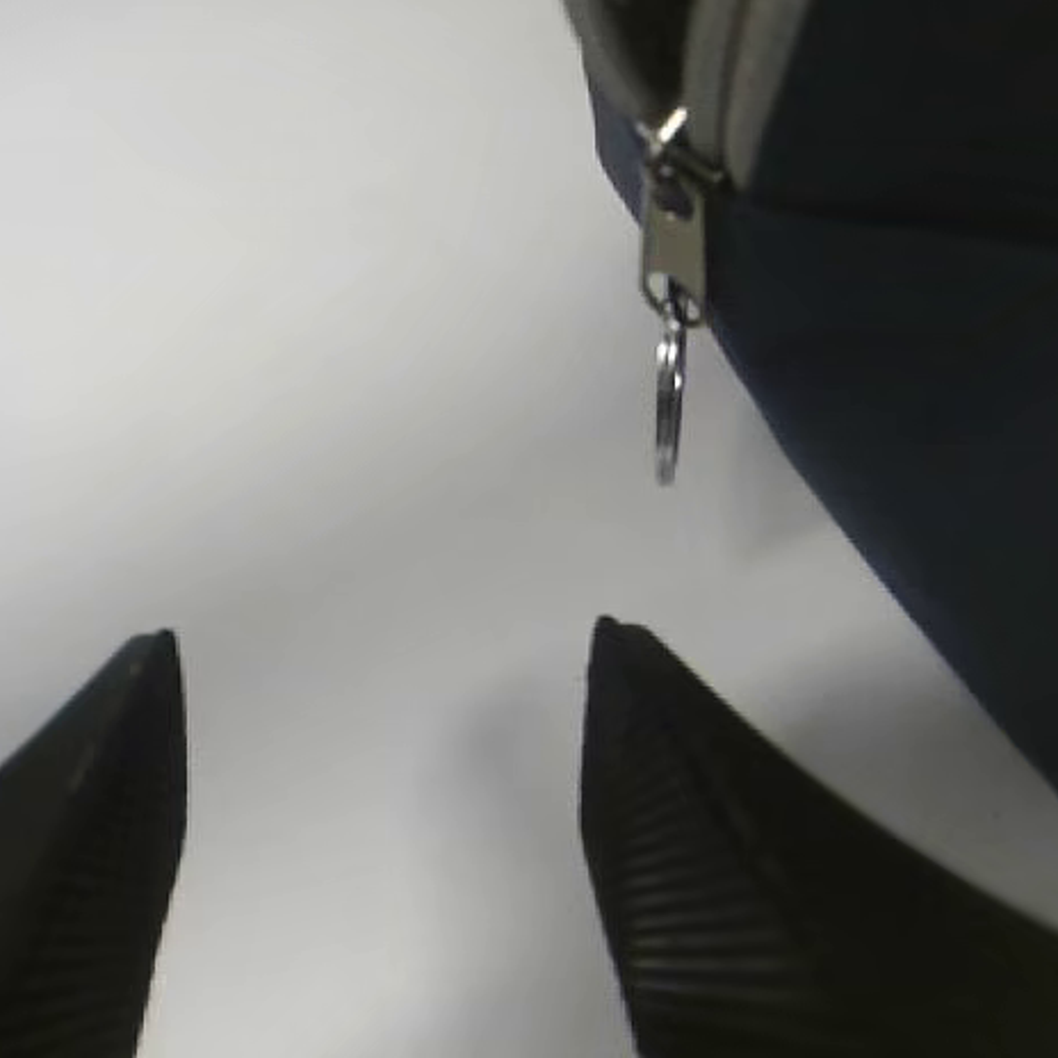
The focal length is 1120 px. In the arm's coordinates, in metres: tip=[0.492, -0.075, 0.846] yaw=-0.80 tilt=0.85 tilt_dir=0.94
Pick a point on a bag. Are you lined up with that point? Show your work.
Bag: at (858, 158)
Going straight down, the gripper lands at: (464, 799)
Gap right in the image ≈ 0.047 m
Gap up in the image ≈ 0.035 m
Image right, in the arm's axes = (cos(yaw), sin(yaw)) = (cos(-0.80), sin(-0.80)) = (0.697, -0.717)
Image up, in the arm's axes = (-sin(yaw), cos(yaw)) = (0.717, 0.697)
Move = gap right × image right + gap up × image up = 0.047 × (0.697, -0.717) + 0.035 × (0.717, 0.697) = (0.058, -0.009) m
Goal = tip + move = (0.492, -0.075) + (0.058, -0.009) = (0.550, -0.084) m
Distance to move = √(0.058² + (-0.009)²) = 0.059 m
Lined up (within 0.02 m)? 0.059 ≥ 0.02, so no
